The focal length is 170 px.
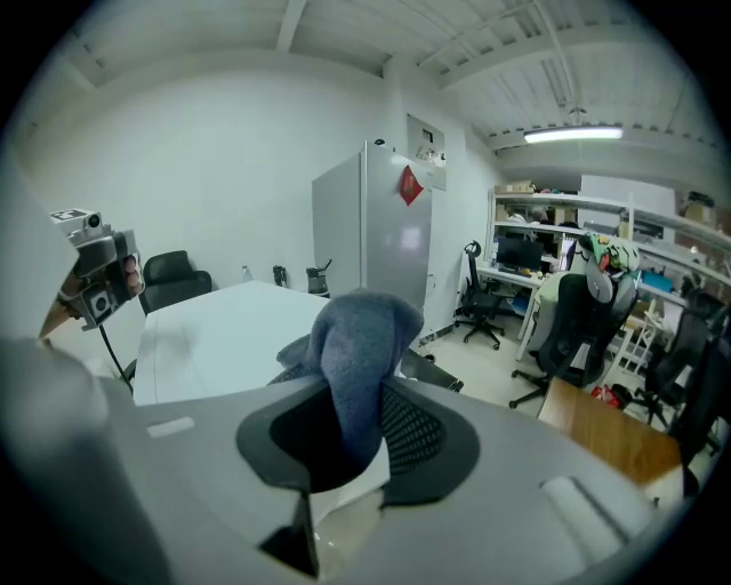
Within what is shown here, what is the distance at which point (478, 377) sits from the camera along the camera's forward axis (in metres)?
1.256

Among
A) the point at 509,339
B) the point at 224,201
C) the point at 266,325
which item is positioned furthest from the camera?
the point at 509,339

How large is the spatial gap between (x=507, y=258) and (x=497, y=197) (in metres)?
0.946

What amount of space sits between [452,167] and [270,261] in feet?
5.906

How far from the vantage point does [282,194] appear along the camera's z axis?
982 millimetres

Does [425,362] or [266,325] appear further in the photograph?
[425,362]

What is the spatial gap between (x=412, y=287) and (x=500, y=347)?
5.059 feet

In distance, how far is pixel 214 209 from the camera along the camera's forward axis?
0.801 m

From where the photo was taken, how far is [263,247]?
102.1 centimetres

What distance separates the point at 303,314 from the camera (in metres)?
0.262

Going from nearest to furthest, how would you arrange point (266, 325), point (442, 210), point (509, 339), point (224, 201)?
point (266, 325) → point (224, 201) → point (442, 210) → point (509, 339)

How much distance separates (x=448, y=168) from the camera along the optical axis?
1310 millimetres

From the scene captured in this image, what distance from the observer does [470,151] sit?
167.2cm

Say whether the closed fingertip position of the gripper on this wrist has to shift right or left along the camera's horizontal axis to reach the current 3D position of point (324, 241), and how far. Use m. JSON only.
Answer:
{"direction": "left", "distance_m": 0.222}

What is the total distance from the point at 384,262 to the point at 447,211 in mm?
1137

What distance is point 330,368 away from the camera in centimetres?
8.5

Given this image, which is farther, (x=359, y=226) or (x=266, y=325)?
(x=359, y=226)

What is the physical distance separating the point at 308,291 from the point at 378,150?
0.653 meters

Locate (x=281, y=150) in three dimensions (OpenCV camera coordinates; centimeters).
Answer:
(-54.4, -92.5, 88.0)

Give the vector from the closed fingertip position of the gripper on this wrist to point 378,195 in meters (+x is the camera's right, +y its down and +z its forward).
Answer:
(0.066, -0.443, 0.547)

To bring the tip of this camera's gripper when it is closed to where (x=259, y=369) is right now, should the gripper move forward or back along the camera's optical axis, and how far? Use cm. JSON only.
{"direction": "forward", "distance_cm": 3.8}

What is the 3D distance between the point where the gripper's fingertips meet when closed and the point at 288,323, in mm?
161

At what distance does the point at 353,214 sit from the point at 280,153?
77.8 cm

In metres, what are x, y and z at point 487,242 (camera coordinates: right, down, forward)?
(1.895, -0.740, 2.279)

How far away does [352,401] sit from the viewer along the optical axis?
0.083 m

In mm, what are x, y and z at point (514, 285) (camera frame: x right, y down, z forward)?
(2368, -89, 2208)

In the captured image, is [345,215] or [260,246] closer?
[345,215]
